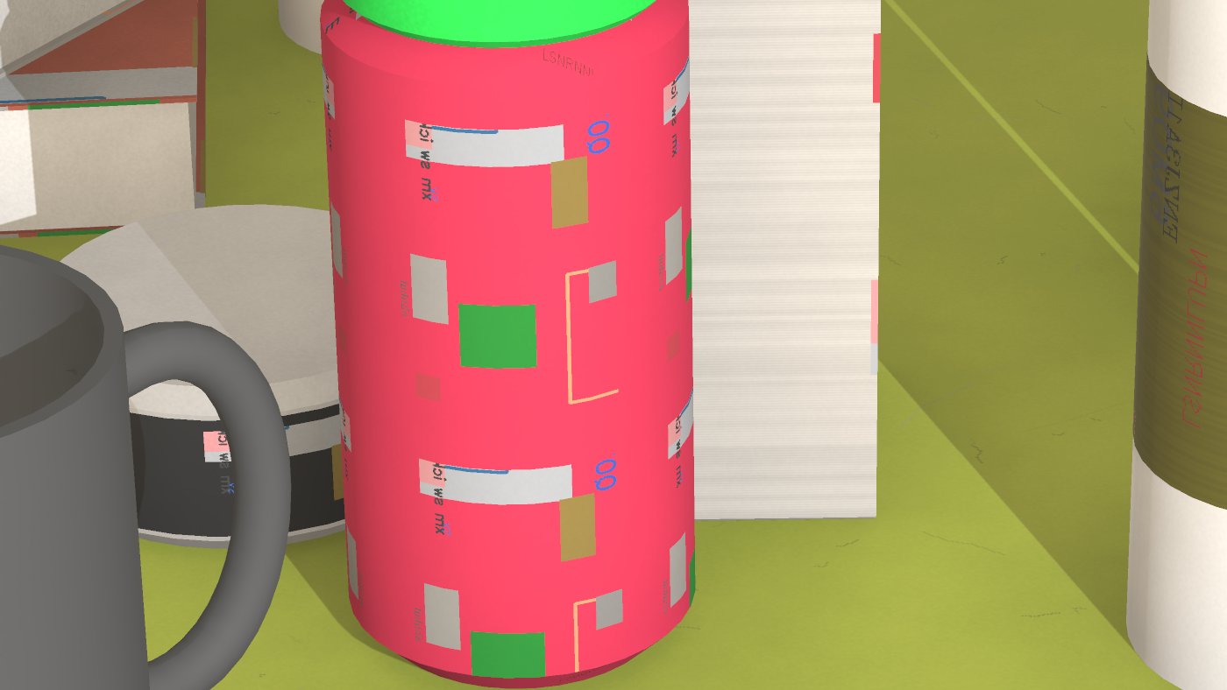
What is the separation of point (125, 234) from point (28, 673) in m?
0.215

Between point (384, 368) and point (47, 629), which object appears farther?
point (384, 368)

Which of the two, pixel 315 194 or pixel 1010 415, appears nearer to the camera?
pixel 1010 415

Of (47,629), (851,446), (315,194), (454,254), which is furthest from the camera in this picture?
(315,194)

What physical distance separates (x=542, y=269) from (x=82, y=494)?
108 mm

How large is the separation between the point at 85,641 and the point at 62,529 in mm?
22

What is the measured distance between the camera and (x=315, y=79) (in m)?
1.112

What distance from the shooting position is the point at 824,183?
2.941 ft

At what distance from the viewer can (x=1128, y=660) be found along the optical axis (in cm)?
88.4

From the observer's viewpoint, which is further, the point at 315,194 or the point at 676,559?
the point at 315,194

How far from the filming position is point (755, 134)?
2.926ft

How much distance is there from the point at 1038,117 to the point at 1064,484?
0.166 metres

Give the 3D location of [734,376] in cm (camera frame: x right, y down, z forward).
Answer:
(2.3, 0.6, 91.6)

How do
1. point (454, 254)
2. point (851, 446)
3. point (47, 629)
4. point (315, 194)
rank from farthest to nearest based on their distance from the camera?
point (315, 194) → point (851, 446) → point (454, 254) → point (47, 629)

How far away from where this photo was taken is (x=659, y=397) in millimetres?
859

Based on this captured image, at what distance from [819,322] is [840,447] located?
27mm

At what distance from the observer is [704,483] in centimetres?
92.6

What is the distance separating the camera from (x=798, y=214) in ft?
2.951

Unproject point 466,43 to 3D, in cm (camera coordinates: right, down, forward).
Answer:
(-2.5, -5.1, 81.7)

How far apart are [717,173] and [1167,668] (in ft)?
0.401

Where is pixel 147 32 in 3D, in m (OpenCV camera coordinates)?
(-0.102, -0.068, 1.061)

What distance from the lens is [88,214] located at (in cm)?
104.4

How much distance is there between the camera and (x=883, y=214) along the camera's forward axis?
1.046 meters
